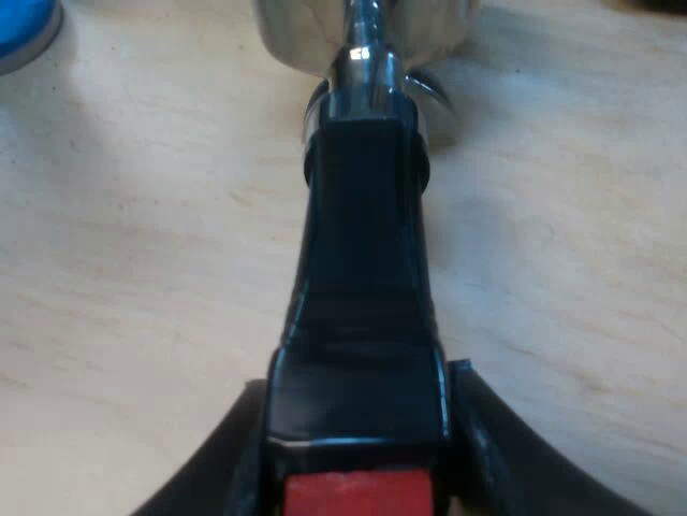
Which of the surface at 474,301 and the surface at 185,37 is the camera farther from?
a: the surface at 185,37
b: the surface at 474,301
a
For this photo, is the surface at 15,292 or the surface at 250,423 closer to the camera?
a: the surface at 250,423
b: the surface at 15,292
a
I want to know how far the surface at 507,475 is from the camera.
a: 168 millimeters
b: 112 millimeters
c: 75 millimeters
c
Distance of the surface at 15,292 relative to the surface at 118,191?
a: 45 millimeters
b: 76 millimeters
a
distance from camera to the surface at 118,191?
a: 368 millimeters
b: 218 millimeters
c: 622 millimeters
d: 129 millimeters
b
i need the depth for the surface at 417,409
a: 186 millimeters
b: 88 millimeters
b
